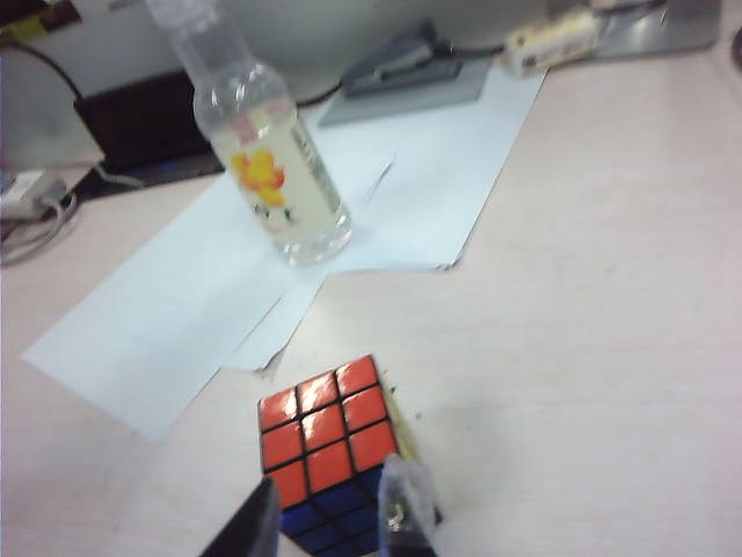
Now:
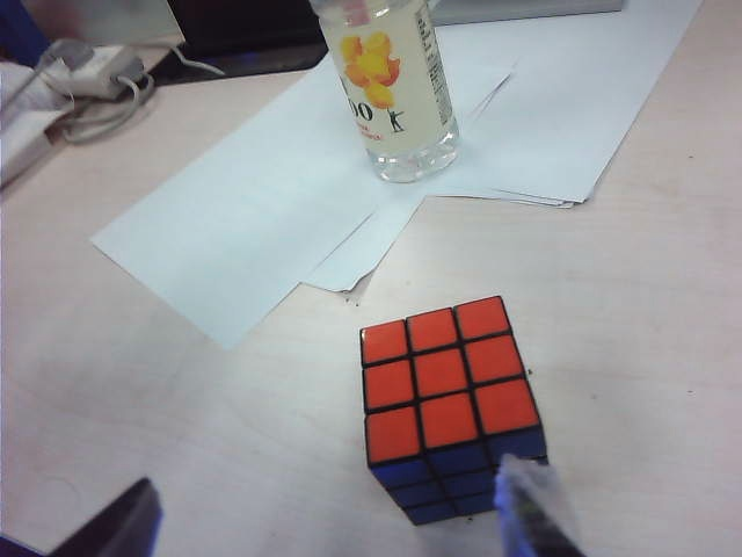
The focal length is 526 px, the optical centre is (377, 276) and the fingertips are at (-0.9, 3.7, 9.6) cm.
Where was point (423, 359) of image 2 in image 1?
[309, 418]
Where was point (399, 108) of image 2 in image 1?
[290, 205]
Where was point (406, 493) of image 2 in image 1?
[310, 539]
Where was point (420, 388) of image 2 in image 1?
[307, 443]
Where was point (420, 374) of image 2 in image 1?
[307, 431]
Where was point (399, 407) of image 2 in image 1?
[290, 463]
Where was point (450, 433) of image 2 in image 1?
[330, 477]
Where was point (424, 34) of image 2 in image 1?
[302, 144]
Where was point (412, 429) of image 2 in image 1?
[300, 480]
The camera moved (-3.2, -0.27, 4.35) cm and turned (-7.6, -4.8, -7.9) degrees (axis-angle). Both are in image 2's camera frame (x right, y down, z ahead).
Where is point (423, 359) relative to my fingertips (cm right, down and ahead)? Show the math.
Match in image 1: (309, 418)
Lens distortion: small
With the camera's turn undone = (309, 418) rotated by (7.6, 4.8, 7.9) degrees = (341, 337)
Shift in x = 341 − 423 = -82 px
Pixels from centre = 341 − 377 = -36 px
Depth = (focal length × move right − pixels from centre × move ahead) / shift = (526 × (-3.2) − (-36) × 4.35) / (-82) = (-1683.2 − (-156.6)) / (-82) = -1526.6 / (-82) = 18.6 cm
Right of the camera = (x − centre x) × depth / focal length = (423 − 377) × 18.6 / 526 = 1.6 cm
Down from the camera = (y − centre y) × depth / focal length = (359 − 276) × 18.6 / 526 = 2.9 cm
From the fingertips = (right, down, depth) − fingertips = (1.6, 2.9, 18.6) − (-0.9, 3.7, 9.6) = (2.5, -0.8, 9.0) cm
Between the fingers? no
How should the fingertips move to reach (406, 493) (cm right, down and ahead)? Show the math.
Match in image 1: (310, 539)
Lens distortion: small
With the camera's turn undone = (310, 539) rotated by (7.6, 4.8, 7.9) degrees = (328, 447)
Shift in x = 328 − 406 = -78 px
Pixels from centre = 328 − 377 = -49 px
Depth = (focal length × move right − pixels from centre × move ahead) / shift = (526 × (-3.2) − (-49) × 4.35) / (-78) = (-1683.2 − (-213.15)) / (-78) = -1470.05 / (-78) = 18.8 cm
Right of the camera = (x − centre x) × depth / focal length = (406 − 377) × 18.8 / 526 = 1.0 cm
Down from the camera = (y − centre y) × depth / focal length = (493 − 276) × 18.8 / 526 = 7.8 cm
From the fingertips = (right, down, depth) − fingertips = (1.0, 7.8, 18.8) − (-0.9, 3.7, 9.6) = (1.9, 4.1, 9.2) cm
Between the fingers? no
